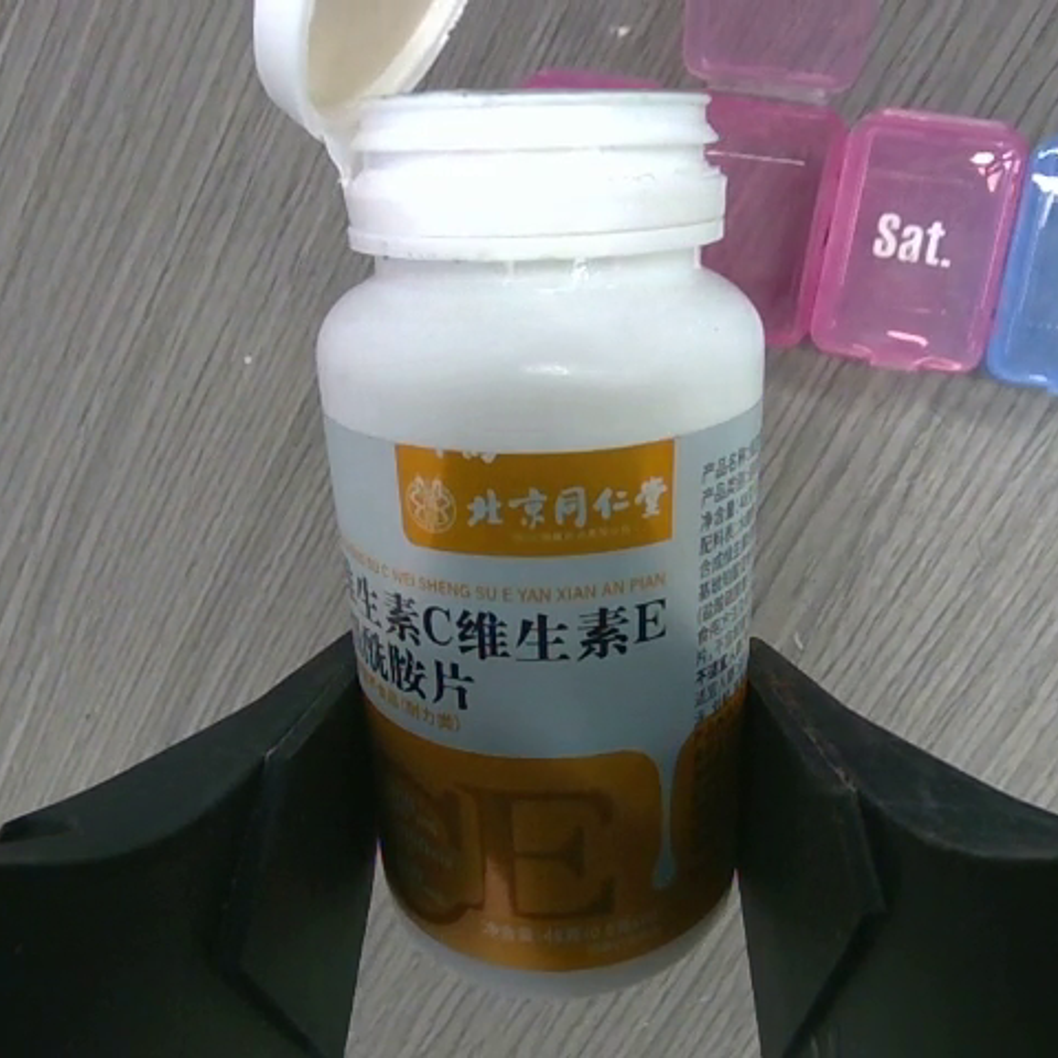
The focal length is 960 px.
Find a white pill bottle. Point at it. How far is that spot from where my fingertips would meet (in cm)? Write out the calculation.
Where the fingertips would meet: at (549, 649), depth ≈ 14.9 cm
White pill bottle: at (541, 353), depth ≈ 8.6 cm
Ahead = object depth − fingertip depth = 8.6 − 14.9 = -6.3 cm
Right of the fingertips ≈ 0.1 cm
Down from the fingertips ≈ -3.4 cm
Distance = √(ahead² + right² + down²) = √((-6.3)² + 0.1² + (-3.4)²) = 7.2 cm
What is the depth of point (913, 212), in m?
0.15
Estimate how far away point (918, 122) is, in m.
0.15
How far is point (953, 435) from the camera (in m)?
0.18
